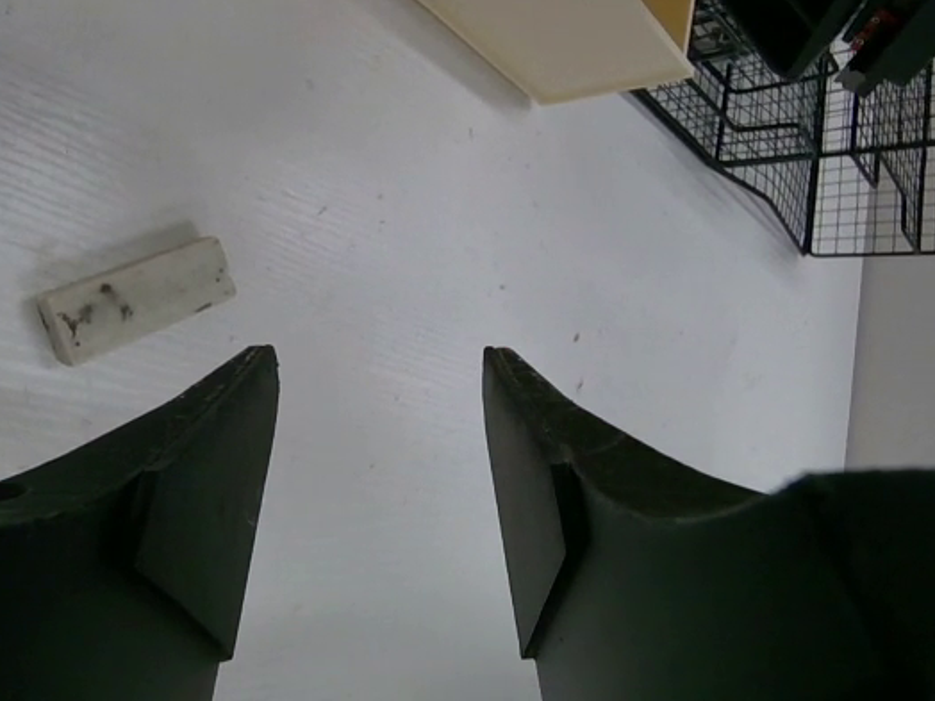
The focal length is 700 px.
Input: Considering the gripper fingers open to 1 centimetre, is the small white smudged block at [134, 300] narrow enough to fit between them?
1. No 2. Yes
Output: 1
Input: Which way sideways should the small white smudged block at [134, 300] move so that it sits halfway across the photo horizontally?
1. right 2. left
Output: 1
